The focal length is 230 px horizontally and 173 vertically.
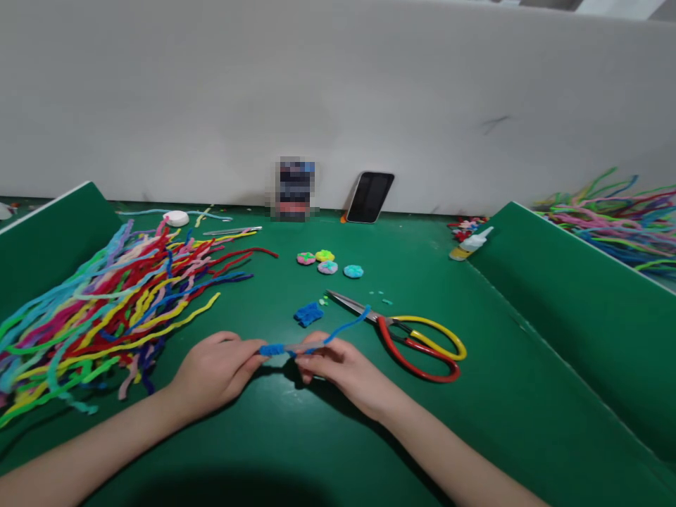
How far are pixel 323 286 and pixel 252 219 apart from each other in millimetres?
273

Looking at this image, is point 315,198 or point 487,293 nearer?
point 487,293

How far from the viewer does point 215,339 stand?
225 mm

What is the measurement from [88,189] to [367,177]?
49.0 cm

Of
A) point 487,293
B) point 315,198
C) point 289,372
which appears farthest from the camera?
point 315,198

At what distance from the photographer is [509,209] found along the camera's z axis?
45.2 centimetres

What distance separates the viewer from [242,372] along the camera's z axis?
0.650 feet

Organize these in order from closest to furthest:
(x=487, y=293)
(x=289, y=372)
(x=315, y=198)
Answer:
(x=289, y=372) → (x=487, y=293) → (x=315, y=198)

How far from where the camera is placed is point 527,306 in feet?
1.369

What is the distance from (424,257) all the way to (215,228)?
0.437 m

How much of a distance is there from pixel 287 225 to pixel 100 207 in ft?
1.092

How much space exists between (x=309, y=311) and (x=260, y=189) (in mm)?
358

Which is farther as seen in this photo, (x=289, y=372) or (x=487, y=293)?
(x=487, y=293)

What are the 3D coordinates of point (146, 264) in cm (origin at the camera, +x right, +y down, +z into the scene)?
(-29.0, 2.2, 29.3)

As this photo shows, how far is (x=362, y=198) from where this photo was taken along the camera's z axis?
53.4 centimetres

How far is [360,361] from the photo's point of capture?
235 millimetres

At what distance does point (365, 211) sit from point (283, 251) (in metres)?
0.243

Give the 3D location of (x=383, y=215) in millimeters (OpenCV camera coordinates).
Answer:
(112, -131, 629)

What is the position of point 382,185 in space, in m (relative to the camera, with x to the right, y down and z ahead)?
(0.090, -0.191, 0.519)

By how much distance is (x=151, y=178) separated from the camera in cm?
41.3

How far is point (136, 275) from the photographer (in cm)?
27.0

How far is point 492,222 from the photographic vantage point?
18.79 inches
